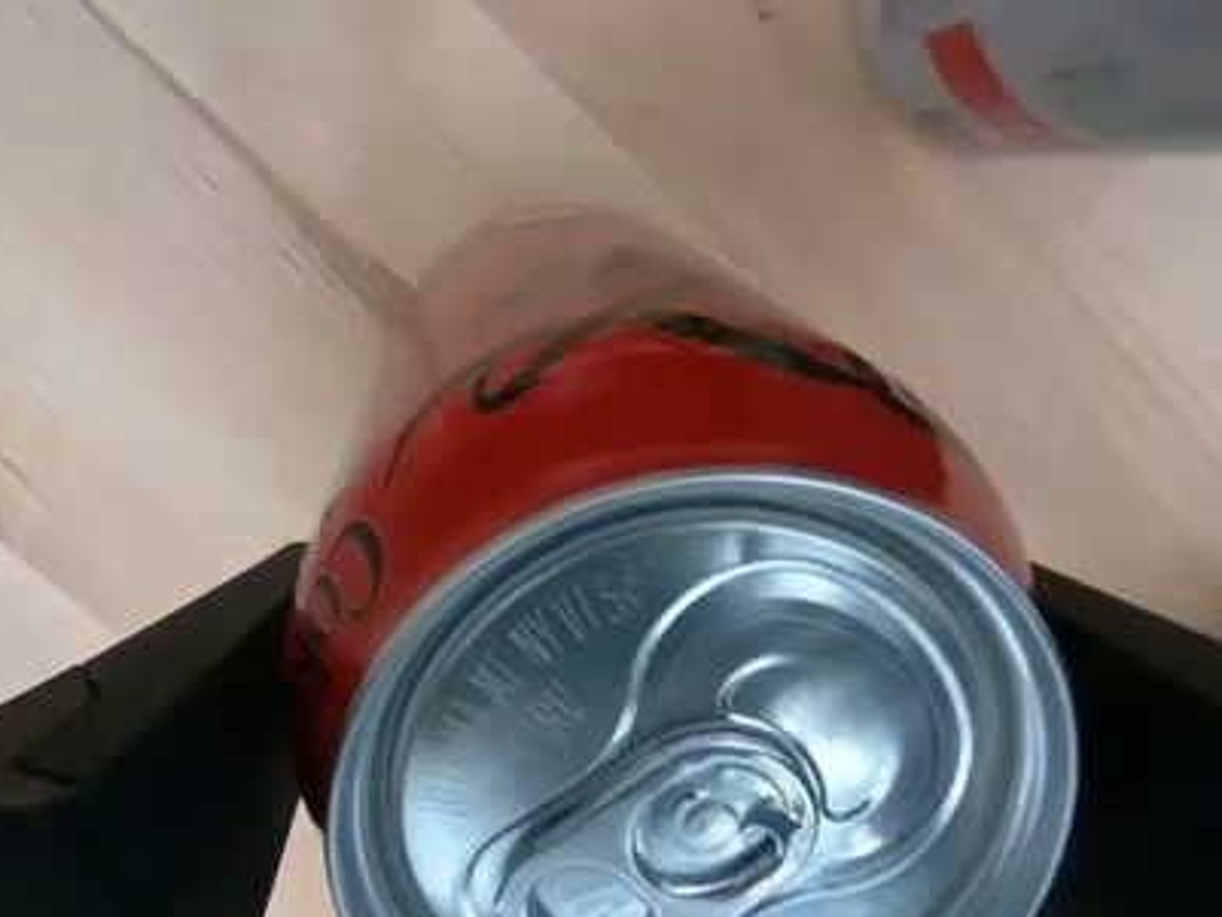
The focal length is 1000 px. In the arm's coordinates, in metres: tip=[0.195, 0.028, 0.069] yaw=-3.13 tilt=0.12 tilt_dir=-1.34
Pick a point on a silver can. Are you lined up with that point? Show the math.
Silver can: at (708, 741)
Going straight down, the gripper lands at: (655, 577)
Gap right in the picture ≈ 0.001 m
Gap up in the picture ≈ 0.003 m
Picture right, in the arm's axes = (cos(yaw), sin(yaw)) = (cos(-3.13), sin(-3.13)) = (-1.000, -0.012)
Picture up, in the arm's axes = (-sin(yaw), cos(yaw)) = (0.012, -1.000)
Move = gap right * picture right + gap up * picture up = 0.001 * (-1.000, -0.012) + 0.003 * (0.012, -1.000) = (-0.001, -0.003) m
New position = tip + move = (0.195, 0.028) + (-0.001, -0.003) = (0.194, 0.025) m
Distance to move = sqrt((-0.001)^2 + (-0.003)^2) = 0.003 m
Lined up (within 0.02 m)? 0.003 < 0.02, so yes
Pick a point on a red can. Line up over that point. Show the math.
Red can: at (601, 370)
Going straight down, the gripper lands at: (655, 577)
Gap right in the picture ≈ -0.007 m
Gap up in the picture ≈ 0.028 m
Picture right, in the arm's axes = (cos(yaw), sin(yaw)) = (cos(-3.13), sin(-3.13)) = (-1.000, -0.012)
Picture up, in the arm's axes = (-sin(yaw), cos(yaw)) = (0.012, -1.000)
Move = gap right * picture right + gap up * picture up = -0.007 * (-1.000, -0.012) + 0.028 * (0.012, -1.000) = (0.007, -0.028) m
New position = tip + move = (0.195, 0.028) + (0.007, -0.028) = (0.202, 0.000) m
Distance to move = sqrt(0.007^2 + (-0.028)^2) = 0.029 m
Lined up before the move (within 0.02 m)? 0.029 >= 0.02, so no
